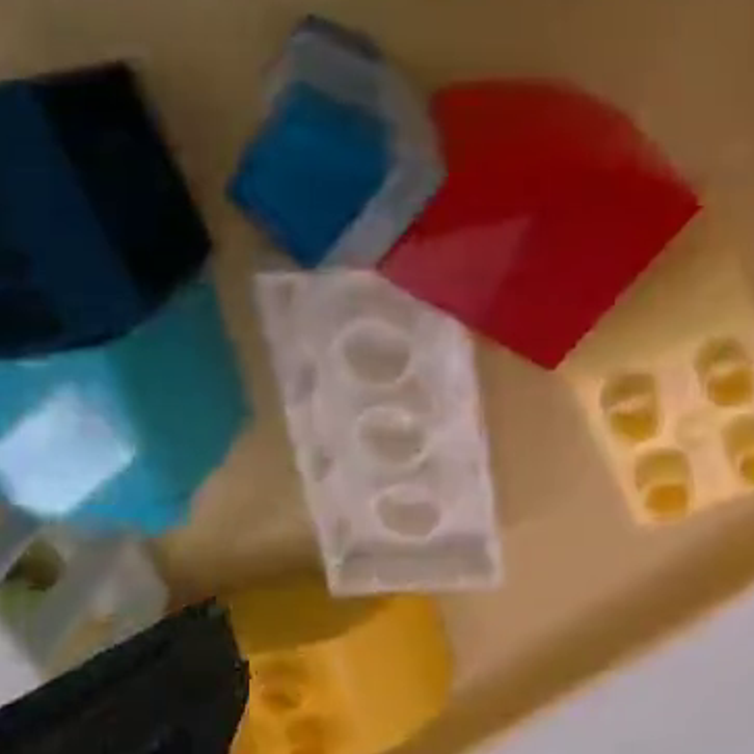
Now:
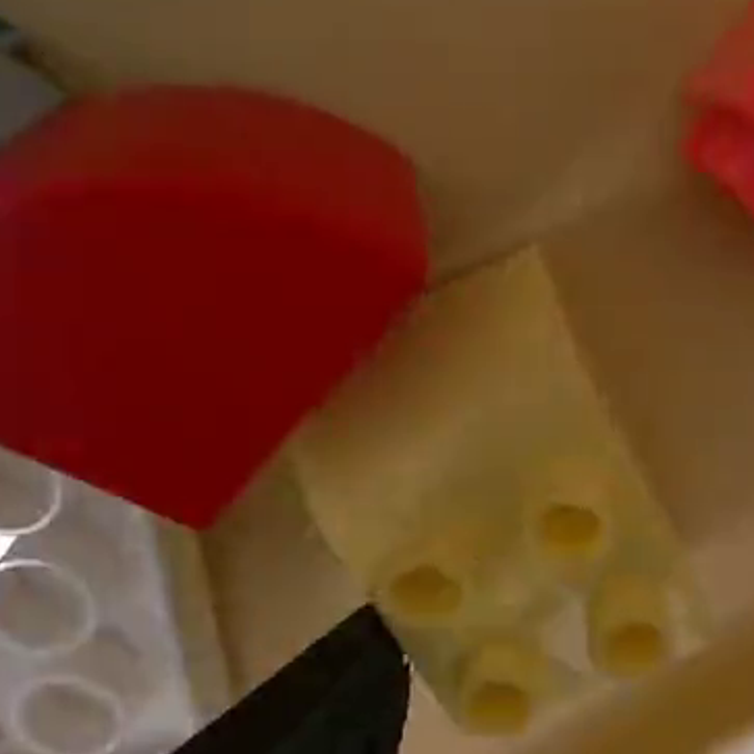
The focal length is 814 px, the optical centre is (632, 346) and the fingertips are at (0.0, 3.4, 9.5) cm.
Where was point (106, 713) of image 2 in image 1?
[433, 508]
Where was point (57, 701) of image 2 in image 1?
[402, 500]
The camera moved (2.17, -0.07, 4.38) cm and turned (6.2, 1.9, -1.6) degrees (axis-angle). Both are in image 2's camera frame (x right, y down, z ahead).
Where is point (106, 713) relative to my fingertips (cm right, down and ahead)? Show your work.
Same point in image 1: (433, 508)
Lens distortion: small
With the camera's turn undone = (433, 508) rotated by (-6.2, -1.9, 1.6) degrees = (392, 598)
Parallax in x = 392 - 106 = 286 px
Pixels from centre = 392 - 632 = -240 px
Depth = (focal length * move right - pixels from centre * move ahead) / parallax = (814 * 2.17 - (-240) * 4.38) / 286 = (1766.38 - (-1051.2)) / 286 = 2817.58 / 286 = 9.9 cm
Right of the camera = (x - centre x) * depth / focal length = (106 - 632) * 9.9 / 814 = -6.4 cm
Down from the camera = (y - centre y) * depth / focal length = (713 - 346) * 9.9 / 814 = 4.5 cm
Offset = (right, down, depth) - fingertips = (-6.4, 4.5, 9.9) - (0.0, 3.4, 9.5) = (-6.4, 1.1, 0.4) cm
If I closed now, would that point be between the fingertips? no
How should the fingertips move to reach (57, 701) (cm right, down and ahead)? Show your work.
Same point in image 1: (402, 500)
Lens distortion: small
With the camera's turn undone = (402, 500) rotated by (-6.2, -1.9, 1.6) degrees = (360, 588)
Parallax in x = 360 - 57 = 303 px
Pixels from centre = 360 - 632 = -272 px
Depth = (focal length * move right - pixels from centre * move ahead) / parallax = (814 * 2.17 - (-272) * 4.38) / 303 = (1766.38 - (-1191.36)) / 303 = 2957.74 / 303 = 9.8 cm
Right of the camera = (x - centre x) * depth / focal length = (57 - 632) * 9.8 / 814 = -6.9 cm
Down from the camera = (y - centre y) * depth / focal length = (701 - 346) * 9.8 / 814 = 4.3 cm
Offset = (right, down, depth) - fingertips = (-6.9, 4.3, 9.8) - (0.0, 3.4, 9.5) = (-6.9, 0.9, 0.3) cm
If I closed now, would that point be between the fingertips? no
